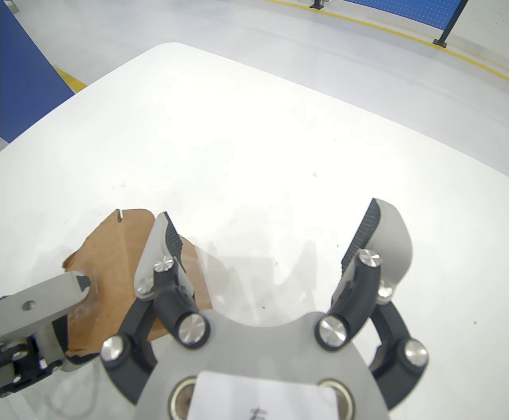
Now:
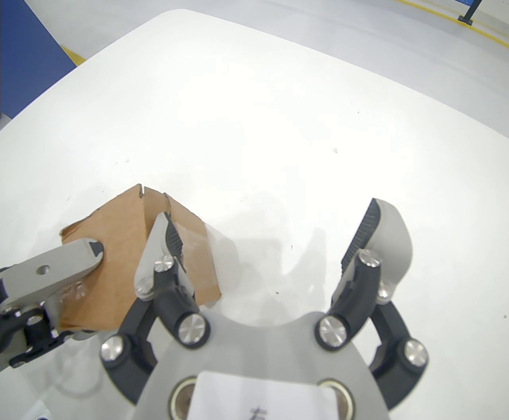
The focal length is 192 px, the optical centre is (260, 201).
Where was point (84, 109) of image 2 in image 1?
[80, 136]
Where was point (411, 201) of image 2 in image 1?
hidden
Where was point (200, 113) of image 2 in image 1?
[192, 140]
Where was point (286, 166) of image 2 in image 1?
[273, 187]
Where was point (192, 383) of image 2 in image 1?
on the gripper
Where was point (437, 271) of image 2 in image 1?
[418, 281]
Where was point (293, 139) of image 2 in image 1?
[278, 161]
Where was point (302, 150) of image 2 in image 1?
[287, 171]
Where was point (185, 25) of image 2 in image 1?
[178, 58]
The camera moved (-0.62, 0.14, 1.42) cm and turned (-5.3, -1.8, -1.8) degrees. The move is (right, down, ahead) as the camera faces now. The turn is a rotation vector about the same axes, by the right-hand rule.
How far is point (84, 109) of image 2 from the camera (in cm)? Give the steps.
In image 1: (80, 136)
Lens distortion: too large to triangulate
Depth by eye: about 29.5 cm
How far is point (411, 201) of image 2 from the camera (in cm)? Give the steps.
In image 1: hidden, so can't triangulate
Depth by eye: about 22.1 cm
